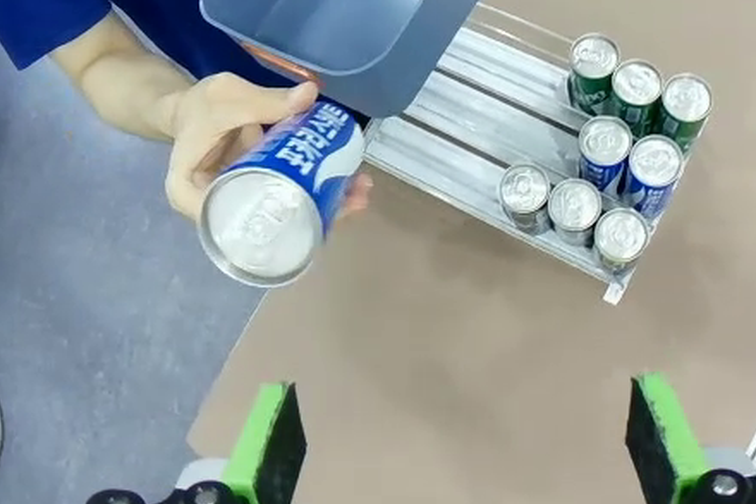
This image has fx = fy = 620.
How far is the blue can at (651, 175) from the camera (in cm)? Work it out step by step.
Actual span ≈ 4.7 cm
Opposite edges: (630, 166), (674, 185)
Span in pixels = √((674 - 630)² + (185 - 166)²) = 48 px
Depth = focal length × actual span / span in pixels = 620 × 4.7 / 48 = 60.7 cm
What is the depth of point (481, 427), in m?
0.670
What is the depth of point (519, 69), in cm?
77.1
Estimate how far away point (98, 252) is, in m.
1.800
